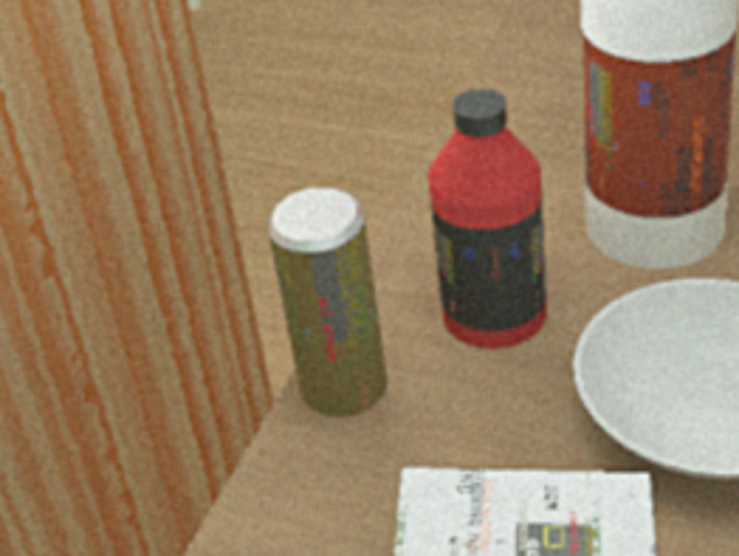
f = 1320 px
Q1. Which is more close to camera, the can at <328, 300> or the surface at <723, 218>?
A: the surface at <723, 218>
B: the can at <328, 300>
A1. B

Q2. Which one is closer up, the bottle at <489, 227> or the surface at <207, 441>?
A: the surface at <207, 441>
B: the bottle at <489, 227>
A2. B

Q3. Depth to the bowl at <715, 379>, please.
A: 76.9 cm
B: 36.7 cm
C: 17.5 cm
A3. A

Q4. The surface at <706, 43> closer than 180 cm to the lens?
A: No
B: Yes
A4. B

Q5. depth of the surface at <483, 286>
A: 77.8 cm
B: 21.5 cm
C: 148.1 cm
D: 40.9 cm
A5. A

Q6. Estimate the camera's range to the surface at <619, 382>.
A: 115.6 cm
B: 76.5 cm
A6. B

